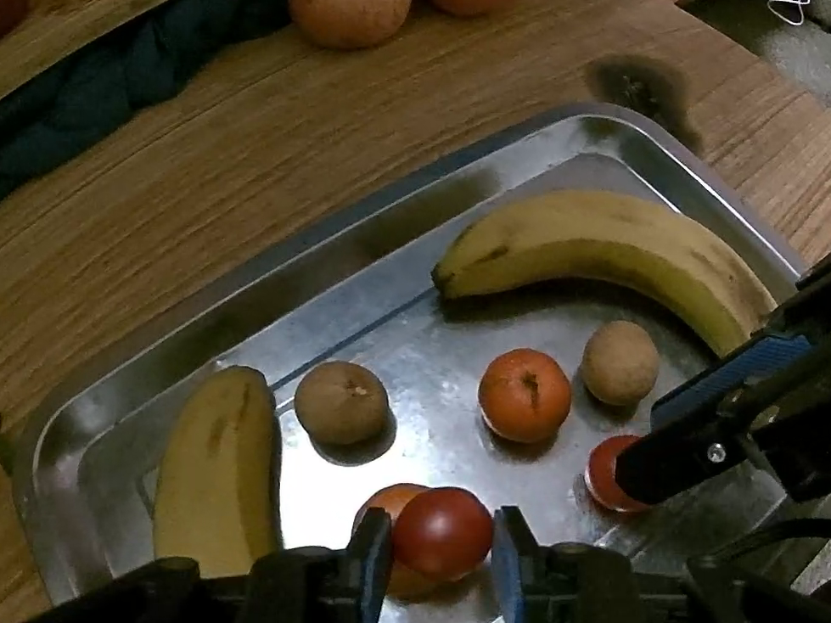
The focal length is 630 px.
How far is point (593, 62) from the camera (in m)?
0.303
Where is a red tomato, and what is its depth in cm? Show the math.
Location: (443, 531)
Endpoints: (422, 574), (465, 491)
Apparent span = sqrt((465 - 422)^2 + (574 - 491)^2) = 93 px
Real span ≈ 2.4 cm
Depth = focal length * real span / apparent span = 630 * 2.4 / 93 = 16.3 cm
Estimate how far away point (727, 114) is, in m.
0.288
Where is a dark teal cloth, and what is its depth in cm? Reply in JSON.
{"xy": [65, 109], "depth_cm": 25.4}
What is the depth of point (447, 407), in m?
0.216
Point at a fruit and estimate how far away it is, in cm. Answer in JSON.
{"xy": [637, 244], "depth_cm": 21.1}
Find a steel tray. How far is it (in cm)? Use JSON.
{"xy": [349, 290], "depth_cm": 23.5}
